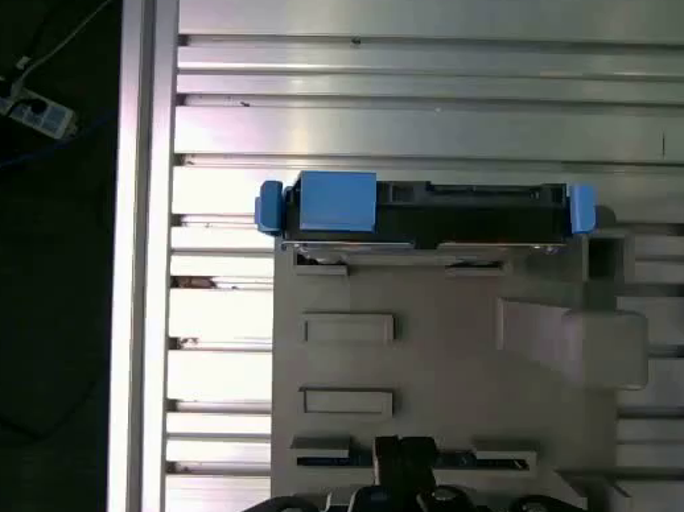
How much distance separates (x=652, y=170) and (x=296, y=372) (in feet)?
0.87

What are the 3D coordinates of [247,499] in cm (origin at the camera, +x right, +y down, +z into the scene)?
(-6.0, 15.6, 33.5)

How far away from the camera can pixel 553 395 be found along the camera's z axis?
32.1cm

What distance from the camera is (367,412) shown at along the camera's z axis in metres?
0.32

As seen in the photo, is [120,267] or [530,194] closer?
[530,194]

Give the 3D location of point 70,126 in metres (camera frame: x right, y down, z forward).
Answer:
(-0.600, -0.288, 1.186)

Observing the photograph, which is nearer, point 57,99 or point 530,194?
point 530,194

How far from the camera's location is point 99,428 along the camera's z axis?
116.1 centimetres

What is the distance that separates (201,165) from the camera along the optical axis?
349mm

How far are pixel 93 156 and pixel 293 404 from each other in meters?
1.05

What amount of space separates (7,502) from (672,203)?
4.545ft

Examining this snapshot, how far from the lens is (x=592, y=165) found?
0.33m

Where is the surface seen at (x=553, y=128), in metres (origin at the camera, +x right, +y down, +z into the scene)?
(0.138, -0.083, 0.335)

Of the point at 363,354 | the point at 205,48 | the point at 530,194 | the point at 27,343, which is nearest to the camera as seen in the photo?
the point at 530,194

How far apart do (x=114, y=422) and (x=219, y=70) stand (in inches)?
9.41

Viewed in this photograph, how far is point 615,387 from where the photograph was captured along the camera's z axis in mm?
188

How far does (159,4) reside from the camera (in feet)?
1.15

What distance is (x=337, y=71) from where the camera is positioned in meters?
0.35

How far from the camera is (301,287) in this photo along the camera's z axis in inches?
13.02

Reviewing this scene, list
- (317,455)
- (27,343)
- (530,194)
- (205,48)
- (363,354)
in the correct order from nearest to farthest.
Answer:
(530,194)
(317,455)
(363,354)
(205,48)
(27,343)

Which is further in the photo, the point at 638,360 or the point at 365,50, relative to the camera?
the point at 365,50

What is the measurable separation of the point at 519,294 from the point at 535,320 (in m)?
0.07

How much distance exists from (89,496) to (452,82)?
121.2 cm
